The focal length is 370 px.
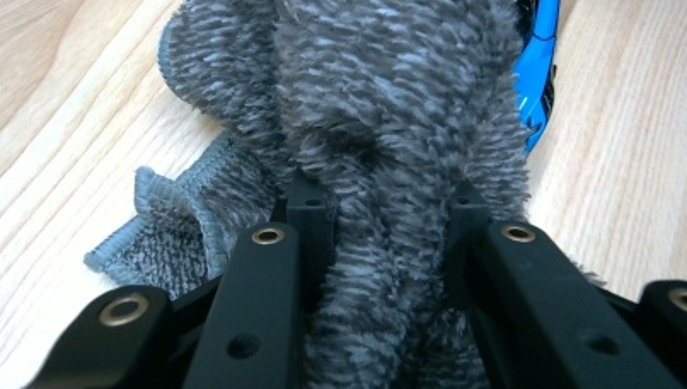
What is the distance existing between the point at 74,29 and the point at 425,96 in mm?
142

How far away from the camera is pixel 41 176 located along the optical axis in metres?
0.12

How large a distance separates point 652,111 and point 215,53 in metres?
0.17

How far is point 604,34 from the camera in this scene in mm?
163

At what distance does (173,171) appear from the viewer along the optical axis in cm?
12.0

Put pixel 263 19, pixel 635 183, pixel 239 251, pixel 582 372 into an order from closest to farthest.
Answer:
pixel 582 372 → pixel 239 251 → pixel 263 19 → pixel 635 183

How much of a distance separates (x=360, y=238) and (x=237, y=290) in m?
0.03

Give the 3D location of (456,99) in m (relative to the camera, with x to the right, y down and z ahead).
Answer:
(0.024, -0.020, 0.078)

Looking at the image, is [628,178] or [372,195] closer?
[372,195]

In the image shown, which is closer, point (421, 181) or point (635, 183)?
point (421, 181)

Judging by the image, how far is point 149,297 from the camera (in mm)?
62

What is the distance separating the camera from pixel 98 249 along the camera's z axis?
3.83 inches

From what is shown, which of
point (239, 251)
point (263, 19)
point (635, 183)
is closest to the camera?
point (239, 251)

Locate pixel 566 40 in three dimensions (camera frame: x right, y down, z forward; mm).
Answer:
(98, -68, 159)

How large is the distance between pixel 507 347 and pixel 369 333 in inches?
1.04

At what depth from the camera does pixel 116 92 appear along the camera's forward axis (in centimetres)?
13.1

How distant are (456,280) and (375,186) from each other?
0.03 meters

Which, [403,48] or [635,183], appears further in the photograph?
[635,183]

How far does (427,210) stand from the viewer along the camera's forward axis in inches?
3.15

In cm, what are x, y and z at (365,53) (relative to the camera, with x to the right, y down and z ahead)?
(0.5, -3.0, 7.8)

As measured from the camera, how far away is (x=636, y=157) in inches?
5.34

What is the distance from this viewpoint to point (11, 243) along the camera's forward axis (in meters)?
0.11

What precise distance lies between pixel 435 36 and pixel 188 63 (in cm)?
6.2
